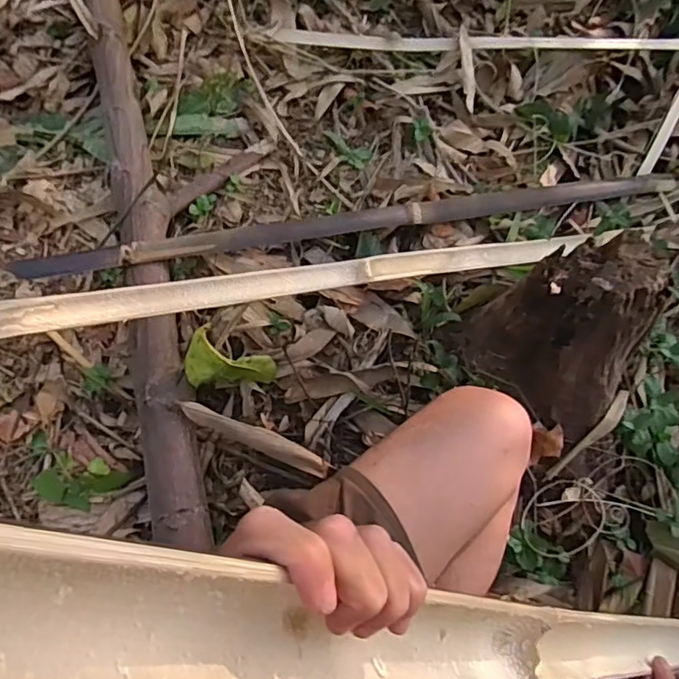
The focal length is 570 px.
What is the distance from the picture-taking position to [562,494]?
26.88 inches

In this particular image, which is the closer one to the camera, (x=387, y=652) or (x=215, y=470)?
(x=387, y=652)

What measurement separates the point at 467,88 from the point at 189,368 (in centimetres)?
69.3

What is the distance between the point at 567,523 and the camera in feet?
2.261

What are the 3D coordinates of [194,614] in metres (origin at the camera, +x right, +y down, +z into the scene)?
(-0.053, 0.101, 0.203)

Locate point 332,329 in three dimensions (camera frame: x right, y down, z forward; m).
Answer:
(-0.010, -0.012, 0.804)

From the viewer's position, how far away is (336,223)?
2.704ft

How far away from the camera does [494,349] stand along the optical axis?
75.0 centimetres

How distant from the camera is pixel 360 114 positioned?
0.955m

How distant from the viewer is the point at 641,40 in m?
1.073

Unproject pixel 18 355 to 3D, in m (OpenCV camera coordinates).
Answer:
(-0.441, 0.023, 0.780)

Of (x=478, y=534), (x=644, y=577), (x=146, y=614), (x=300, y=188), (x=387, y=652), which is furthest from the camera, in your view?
(x=300, y=188)

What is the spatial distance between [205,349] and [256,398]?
138 millimetres

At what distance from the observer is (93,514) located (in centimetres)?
69.3

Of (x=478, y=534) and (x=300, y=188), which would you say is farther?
(x=300, y=188)

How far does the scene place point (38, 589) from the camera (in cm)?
16.6

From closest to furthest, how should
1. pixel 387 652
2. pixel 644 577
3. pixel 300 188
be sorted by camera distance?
pixel 387 652 → pixel 644 577 → pixel 300 188

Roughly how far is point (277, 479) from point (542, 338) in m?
0.367

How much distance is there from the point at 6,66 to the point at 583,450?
1077mm

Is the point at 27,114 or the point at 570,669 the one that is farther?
the point at 27,114

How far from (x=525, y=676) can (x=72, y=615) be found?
278 millimetres

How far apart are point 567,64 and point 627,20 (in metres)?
0.187

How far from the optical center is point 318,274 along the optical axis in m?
0.698
